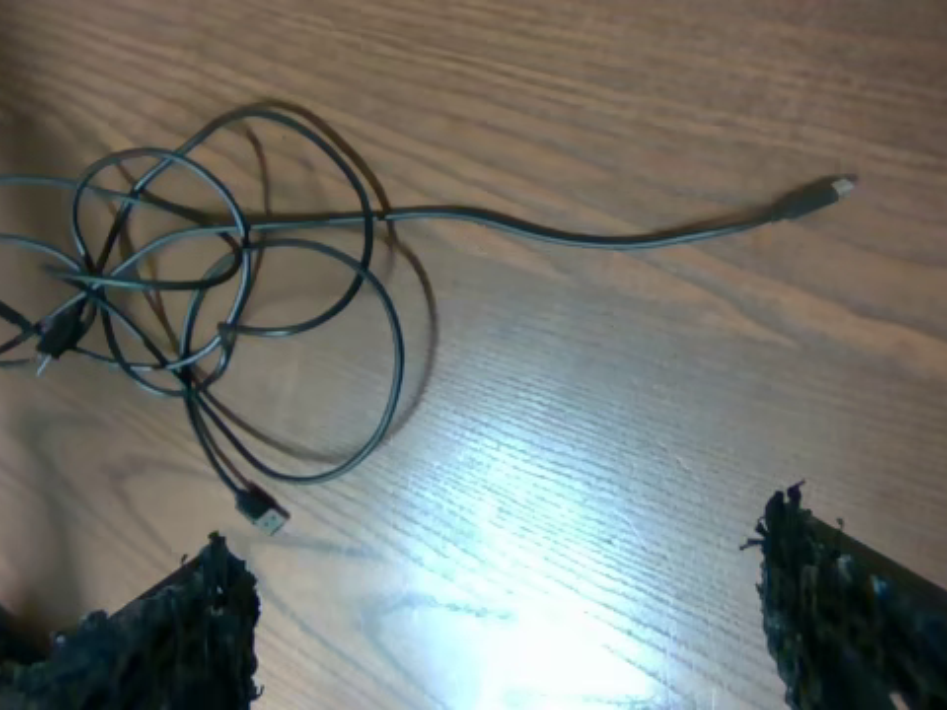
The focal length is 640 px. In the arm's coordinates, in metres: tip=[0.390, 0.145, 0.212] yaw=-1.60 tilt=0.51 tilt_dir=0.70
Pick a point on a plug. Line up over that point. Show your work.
Plug: pixel (261, 511)
Where the gripper would land: (647, 402)
Gap right in the picture ≈ -0.231 m
Gap up in the picture ≈ -0.082 m
Picture right, in the arm's axes = (cos(yaw), sin(yaw)) = (cos(-1.60), sin(-1.60)) = (-0.029, -1.000)
Picture up, in the arm's axes = (-sin(yaw), cos(yaw)) = (1.000, -0.029)
Move = gap right × picture right + gap up × picture up = -0.231 × (-0.029, -1.000) + (-0.082) × (1.000, -0.029) = (-0.075, 0.233) m
Target = tip + move = (0.390, 0.145) + (-0.075, 0.233) = (0.315, 0.378) m
Distance to move = √((-0.075)² + 0.233²) = 0.245 m
Lined up before moving (within 0.02 m)? 0.245 ≥ 0.02, so no
